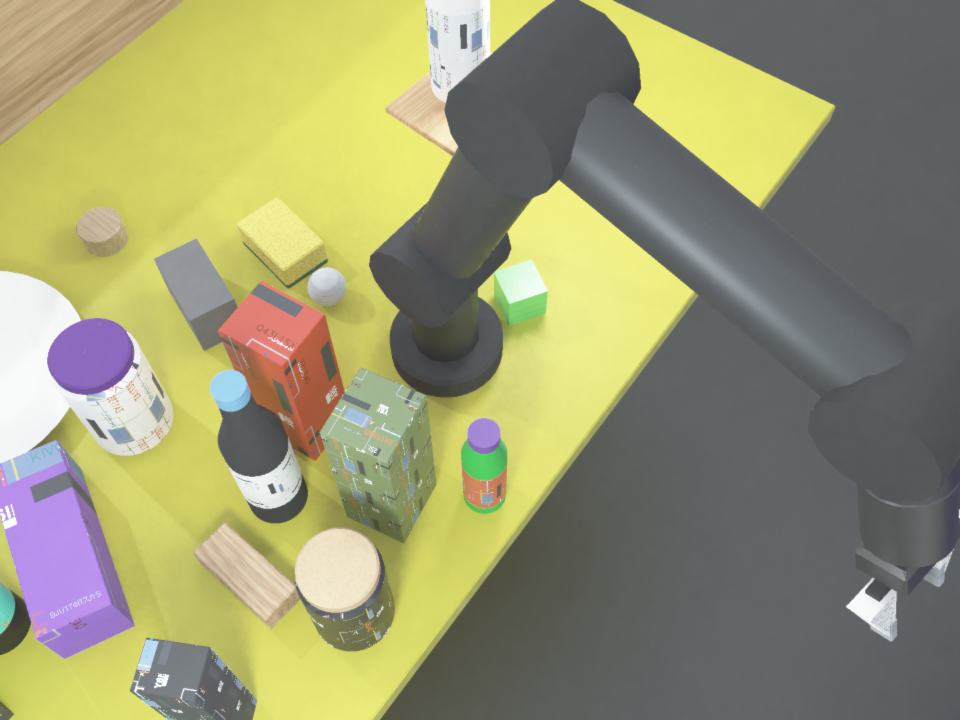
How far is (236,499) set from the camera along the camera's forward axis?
3.419ft

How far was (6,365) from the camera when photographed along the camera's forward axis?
1120 mm

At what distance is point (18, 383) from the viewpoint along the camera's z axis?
110.8 cm

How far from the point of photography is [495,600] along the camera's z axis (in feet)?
5.593

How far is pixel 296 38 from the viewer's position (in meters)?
1.377

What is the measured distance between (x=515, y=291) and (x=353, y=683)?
436 millimetres

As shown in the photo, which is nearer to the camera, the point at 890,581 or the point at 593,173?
the point at 593,173

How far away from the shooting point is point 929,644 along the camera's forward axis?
1.661 m

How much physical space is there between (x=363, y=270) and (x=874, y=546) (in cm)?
64.3

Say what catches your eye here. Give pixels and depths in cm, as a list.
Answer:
- sponge (282, 242): 115.8 cm
- box (381, 453): 85.5 cm

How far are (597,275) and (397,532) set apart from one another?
38.6 cm

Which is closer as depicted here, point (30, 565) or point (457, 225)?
point (457, 225)

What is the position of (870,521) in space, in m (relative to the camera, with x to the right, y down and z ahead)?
(0.288, 0.119, 0.759)

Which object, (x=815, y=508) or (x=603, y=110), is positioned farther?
(x=815, y=508)

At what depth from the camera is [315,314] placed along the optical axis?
0.920m

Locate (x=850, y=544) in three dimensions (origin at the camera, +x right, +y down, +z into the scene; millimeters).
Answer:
(630, 314, 1748)

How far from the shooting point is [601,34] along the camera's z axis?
2.224 feet

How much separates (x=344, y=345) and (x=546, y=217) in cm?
28.8
